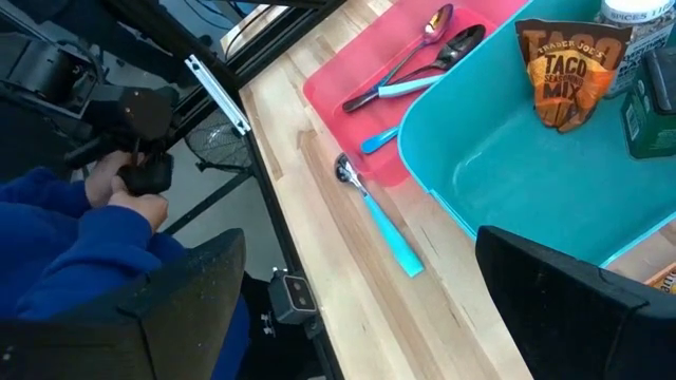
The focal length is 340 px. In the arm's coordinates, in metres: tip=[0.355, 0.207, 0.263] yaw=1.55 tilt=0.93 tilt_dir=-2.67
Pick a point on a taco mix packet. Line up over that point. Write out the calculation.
Taco mix packet: pixel (565, 74)
Where the gripper would land: (501, 309)
Offset right in the picture ≈ 0.096 m
Offset up in the picture ≈ 0.188 m
Picture right, in the arm's axes = (cos(yaw), sin(yaw)) = (cos(1.55), sin(1.55)) = (0.021, 1.000)
Picture up, in the arm's axes = (-sin(yaw), cos(yaw)) = (-1.000, 0.021)
Move = offset right * picture right + offset up * picture up = 0.096 * (0.021, 1.000) + 0.188 * (-1.000, 0.021) = (-0.186, 0.100) m
Target = tip + move = (0.355, 0.207) + (-0.186, 0.100) = (0.169, 0.307) m
Distance to move = sqrt((-0.186)^2 + 0.100^2) = 0.211 m
Lined up before moving (within 0.02 m)? 0.211 >= 0.02, so no
